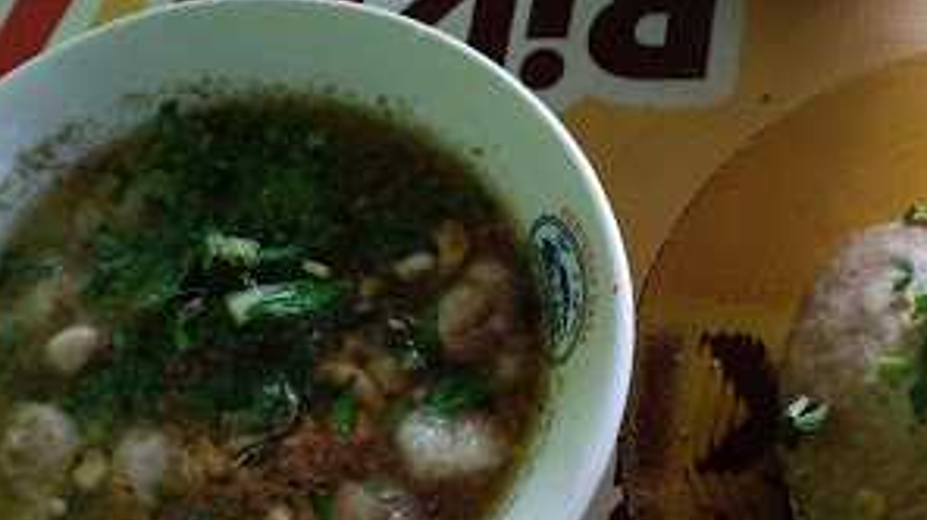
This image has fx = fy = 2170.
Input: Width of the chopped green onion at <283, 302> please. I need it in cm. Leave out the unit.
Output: 0.8
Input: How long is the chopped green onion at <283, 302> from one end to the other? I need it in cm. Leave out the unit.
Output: 2.8
